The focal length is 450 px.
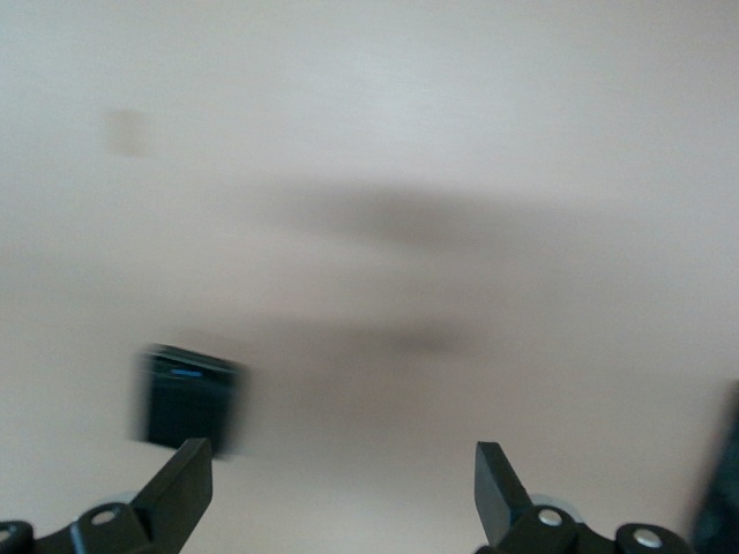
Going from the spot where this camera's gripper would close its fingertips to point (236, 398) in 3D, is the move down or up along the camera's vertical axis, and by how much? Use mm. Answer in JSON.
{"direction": "down", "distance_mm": 31}

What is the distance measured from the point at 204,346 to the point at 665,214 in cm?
33.7

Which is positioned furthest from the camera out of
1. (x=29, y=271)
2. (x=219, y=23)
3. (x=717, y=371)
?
(x=29, y=271)

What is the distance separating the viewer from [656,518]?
0.354 meters

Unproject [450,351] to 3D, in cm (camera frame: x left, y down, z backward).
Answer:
(-5.7, 5.1, -32.7)

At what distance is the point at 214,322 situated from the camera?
0.337 metres

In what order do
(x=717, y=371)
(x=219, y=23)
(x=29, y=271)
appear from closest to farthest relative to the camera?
1. (x=219, y=23)
2. (x=717, y=371)
3. (x=29, y=271)

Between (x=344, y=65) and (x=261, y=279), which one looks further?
(x=261, y=279)

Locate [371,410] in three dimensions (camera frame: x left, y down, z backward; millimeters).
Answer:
(1, 100, -347)

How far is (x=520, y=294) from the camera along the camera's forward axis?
0.310 metres

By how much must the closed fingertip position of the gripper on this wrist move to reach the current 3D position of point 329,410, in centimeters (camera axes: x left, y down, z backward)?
(2.4, 3.8, -18.6)

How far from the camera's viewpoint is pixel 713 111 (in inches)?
10.47

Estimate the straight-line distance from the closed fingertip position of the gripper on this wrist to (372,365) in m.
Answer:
0.172

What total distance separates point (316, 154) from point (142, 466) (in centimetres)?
30.6

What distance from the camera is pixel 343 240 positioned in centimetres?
31.0

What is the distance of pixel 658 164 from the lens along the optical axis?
0.277 metres

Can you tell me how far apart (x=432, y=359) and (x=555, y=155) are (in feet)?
0.533

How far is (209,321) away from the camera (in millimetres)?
337

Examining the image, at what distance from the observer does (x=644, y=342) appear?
1.024ft

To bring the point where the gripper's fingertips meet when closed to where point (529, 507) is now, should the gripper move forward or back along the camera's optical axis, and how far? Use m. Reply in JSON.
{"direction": "back", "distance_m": 0.053}

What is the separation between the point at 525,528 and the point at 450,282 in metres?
0.219

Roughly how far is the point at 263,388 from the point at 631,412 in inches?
10.94

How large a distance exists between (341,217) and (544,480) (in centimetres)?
26.0

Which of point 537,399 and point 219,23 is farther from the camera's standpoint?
point 537,399

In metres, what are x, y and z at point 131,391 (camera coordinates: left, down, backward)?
(0.197, 0.089, -0.362)

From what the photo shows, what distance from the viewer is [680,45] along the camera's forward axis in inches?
10.14

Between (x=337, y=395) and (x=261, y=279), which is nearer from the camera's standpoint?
(x=261, y=279)
